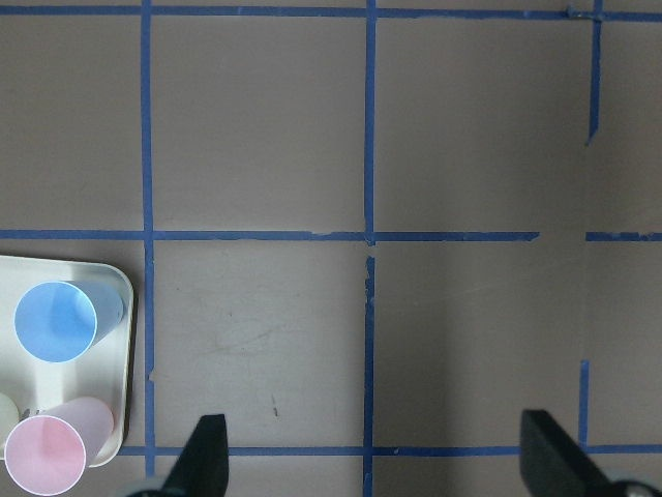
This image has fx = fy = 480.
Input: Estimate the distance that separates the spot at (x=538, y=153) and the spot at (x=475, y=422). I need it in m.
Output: 0.306 m
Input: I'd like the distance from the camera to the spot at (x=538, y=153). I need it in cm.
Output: 52.4 cm
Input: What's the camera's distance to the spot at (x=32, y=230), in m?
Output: 0.519 m
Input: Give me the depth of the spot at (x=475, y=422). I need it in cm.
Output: 53.7 cm
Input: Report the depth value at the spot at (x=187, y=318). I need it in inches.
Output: 20.7 in
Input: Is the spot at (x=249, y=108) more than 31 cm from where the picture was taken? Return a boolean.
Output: true
